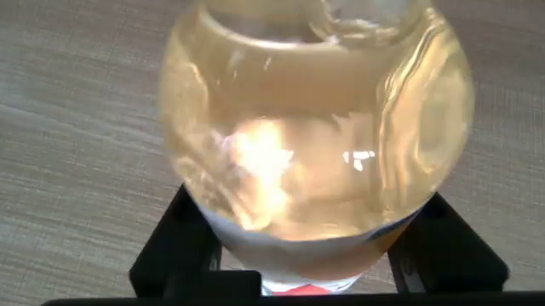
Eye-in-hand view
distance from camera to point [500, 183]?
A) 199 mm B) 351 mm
A
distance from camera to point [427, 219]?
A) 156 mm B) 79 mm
B
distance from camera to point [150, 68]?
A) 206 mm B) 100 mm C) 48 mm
A
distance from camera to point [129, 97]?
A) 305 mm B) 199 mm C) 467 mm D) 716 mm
B
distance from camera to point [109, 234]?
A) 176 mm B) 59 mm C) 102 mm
A
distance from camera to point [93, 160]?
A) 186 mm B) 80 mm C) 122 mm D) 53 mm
A
